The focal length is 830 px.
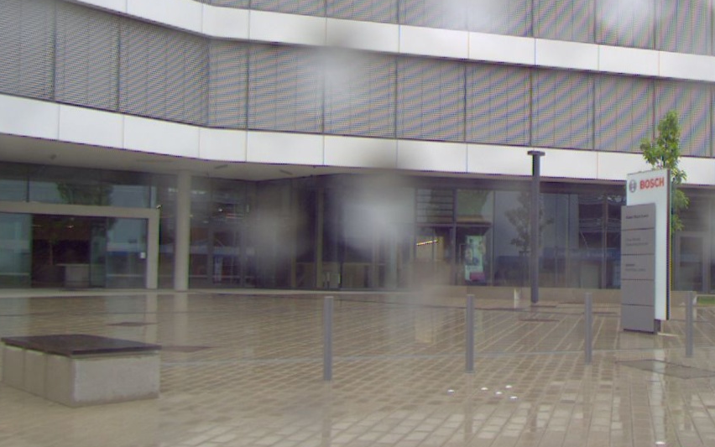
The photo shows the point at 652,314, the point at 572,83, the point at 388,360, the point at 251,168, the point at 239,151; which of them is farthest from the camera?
the point at 251,168

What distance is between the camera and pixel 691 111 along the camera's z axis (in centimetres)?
3322

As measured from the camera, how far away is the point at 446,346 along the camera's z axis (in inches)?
462

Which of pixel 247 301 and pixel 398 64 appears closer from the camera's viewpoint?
pixel 398 64

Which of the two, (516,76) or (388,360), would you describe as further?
(516,76)

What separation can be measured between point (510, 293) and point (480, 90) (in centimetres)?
908

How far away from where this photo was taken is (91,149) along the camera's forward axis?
3046 cm

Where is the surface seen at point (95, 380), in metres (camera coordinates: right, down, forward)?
(-2.38, 1.40, 8.17)

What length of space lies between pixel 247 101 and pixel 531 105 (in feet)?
35.4

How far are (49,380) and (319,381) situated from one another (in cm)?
263

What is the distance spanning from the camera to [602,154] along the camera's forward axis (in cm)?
3225

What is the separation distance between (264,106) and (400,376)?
23.2 metres

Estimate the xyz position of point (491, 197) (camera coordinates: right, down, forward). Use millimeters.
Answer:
(12490, -2342, 76273)

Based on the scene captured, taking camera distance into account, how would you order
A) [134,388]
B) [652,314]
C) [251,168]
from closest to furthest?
[134,388], [652,314], [251,168]

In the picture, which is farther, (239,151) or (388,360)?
(239,151)

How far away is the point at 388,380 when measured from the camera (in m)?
8.98

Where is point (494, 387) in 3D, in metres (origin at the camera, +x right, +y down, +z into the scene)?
(1.42, 1.64, 8.45)

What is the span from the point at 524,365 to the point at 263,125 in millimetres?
22503

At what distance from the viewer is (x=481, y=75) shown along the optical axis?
32166 millimetres

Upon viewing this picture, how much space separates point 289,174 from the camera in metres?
36.4

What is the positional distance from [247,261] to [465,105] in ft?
37.9

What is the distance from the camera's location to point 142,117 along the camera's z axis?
28951mm

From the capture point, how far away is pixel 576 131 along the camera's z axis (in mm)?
32559
